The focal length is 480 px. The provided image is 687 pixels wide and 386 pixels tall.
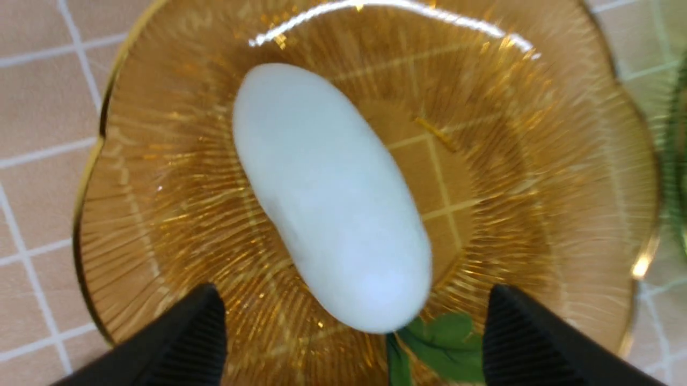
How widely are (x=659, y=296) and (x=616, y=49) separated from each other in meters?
0.137

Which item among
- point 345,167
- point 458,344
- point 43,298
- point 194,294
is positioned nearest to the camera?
point 194,294

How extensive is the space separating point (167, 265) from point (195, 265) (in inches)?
0.46

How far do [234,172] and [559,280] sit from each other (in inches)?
6.63

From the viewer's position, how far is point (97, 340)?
0.701ft

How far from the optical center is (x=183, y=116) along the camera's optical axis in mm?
204

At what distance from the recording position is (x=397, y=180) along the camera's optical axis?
0.191 meters

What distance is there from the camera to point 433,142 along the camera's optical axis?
9.56 inches

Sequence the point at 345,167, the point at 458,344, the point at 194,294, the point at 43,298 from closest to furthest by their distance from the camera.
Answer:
the point at 194,294
the point at 345,167
the point at 43,298
the point at 458,344

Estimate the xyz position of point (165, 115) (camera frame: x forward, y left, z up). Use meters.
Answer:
(0.202, 0.075, 0.035)

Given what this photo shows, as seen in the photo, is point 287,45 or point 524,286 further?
point 524,286

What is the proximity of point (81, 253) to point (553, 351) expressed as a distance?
0.195 meters

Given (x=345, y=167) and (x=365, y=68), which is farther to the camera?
(x=365, y=68)

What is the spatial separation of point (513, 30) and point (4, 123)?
23.6 centimetres

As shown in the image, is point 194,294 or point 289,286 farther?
point 289,286

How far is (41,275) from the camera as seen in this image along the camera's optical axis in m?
0.210

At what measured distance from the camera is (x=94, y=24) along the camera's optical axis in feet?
0.697

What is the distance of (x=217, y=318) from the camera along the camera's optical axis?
11.0 centimetres

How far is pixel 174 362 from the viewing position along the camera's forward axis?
0.287ft

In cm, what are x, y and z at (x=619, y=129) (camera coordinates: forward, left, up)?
(24.5, -13.8, 3.5)

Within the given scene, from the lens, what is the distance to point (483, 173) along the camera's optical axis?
0.248m

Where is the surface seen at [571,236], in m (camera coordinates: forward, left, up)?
(0.246, -0.114, -0.019)

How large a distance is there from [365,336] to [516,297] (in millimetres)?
139
